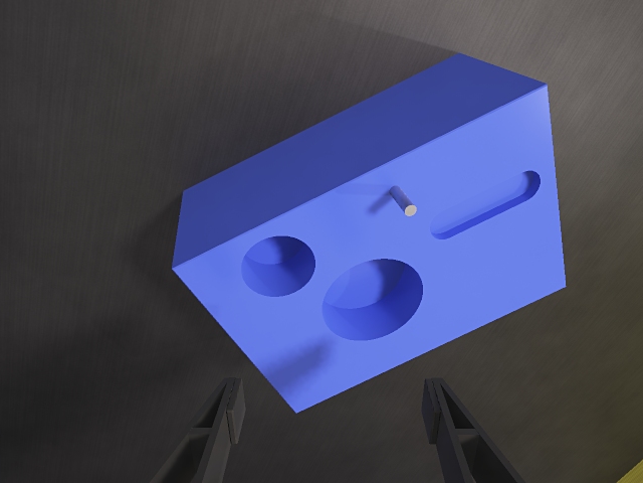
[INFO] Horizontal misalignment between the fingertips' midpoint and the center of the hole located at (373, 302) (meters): 0.03
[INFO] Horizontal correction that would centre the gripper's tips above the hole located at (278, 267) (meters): 0.03
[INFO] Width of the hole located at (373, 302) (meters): 0.05
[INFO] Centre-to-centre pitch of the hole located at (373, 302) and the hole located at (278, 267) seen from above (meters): 0.05
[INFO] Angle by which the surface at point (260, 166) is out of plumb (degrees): 0
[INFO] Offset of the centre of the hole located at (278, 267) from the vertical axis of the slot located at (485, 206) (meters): 0.09
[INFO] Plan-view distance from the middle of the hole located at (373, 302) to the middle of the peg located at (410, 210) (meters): 0.05
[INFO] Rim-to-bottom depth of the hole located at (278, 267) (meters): 0.02
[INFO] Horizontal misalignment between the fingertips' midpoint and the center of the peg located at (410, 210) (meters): 0.06
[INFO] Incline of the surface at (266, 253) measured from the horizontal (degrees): 0
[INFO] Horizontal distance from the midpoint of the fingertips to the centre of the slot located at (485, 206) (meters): 0.09
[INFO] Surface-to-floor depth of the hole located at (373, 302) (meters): 0.02
